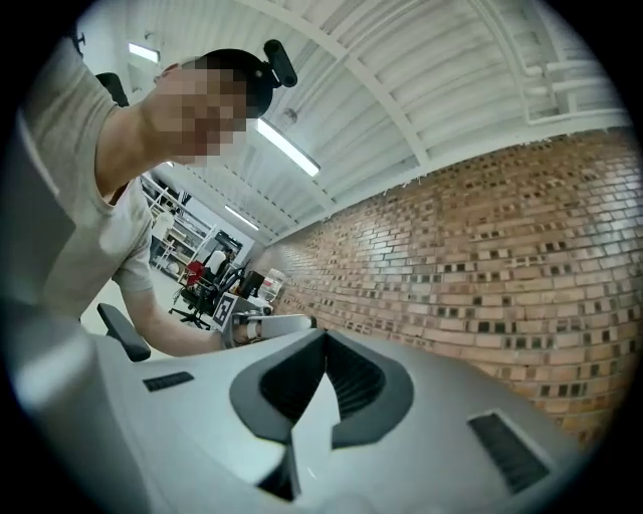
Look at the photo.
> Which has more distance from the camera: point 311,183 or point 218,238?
point 218,238
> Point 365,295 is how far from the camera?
approx. 1.05 metres
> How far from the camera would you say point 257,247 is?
approx. 4.66 metres
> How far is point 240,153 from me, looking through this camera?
approx. 2.42 metres
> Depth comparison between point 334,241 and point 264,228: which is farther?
point 264,228
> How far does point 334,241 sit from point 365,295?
approx. 0.97 metres
